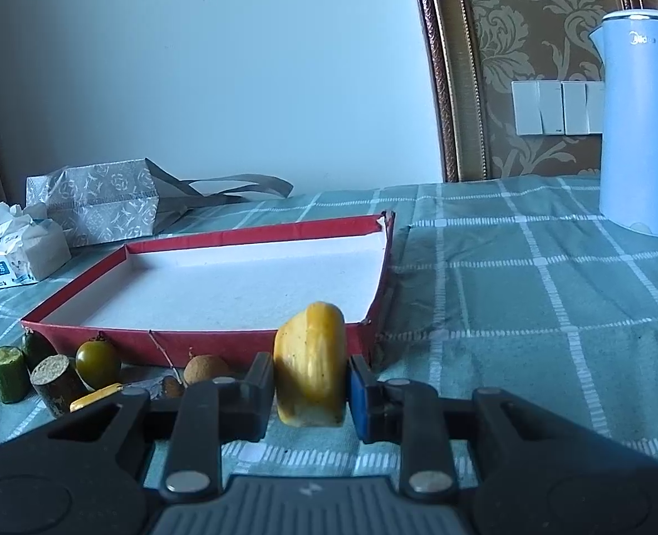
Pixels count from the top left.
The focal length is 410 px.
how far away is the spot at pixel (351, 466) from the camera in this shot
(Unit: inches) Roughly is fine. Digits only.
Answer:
7
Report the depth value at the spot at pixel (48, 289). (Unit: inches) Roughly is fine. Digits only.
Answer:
18
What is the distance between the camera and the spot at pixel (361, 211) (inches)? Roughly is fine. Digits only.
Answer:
21
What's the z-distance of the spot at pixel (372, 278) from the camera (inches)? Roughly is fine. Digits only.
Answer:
14
